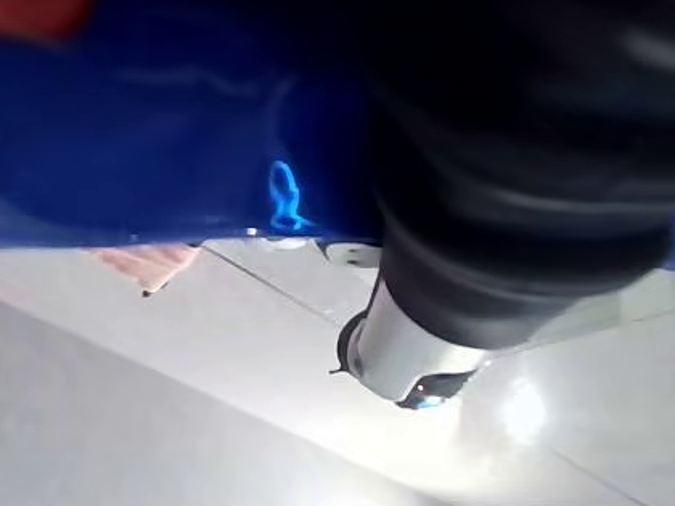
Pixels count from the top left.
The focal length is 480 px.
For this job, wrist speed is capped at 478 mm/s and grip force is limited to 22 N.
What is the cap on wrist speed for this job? 478 mm/s
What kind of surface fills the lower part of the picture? A pale, shiny surface with thin seam lines
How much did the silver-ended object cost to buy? The photo can't tell us what it cost.
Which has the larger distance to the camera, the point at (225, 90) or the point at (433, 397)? The point at (433, 397)
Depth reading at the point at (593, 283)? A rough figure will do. 7cm
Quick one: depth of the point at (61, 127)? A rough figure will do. 6cm
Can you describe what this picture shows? A blurry close-up shows a large black rounded object with a silver end beside a glossy dark blue surface, with a pale, brightly lit area below.
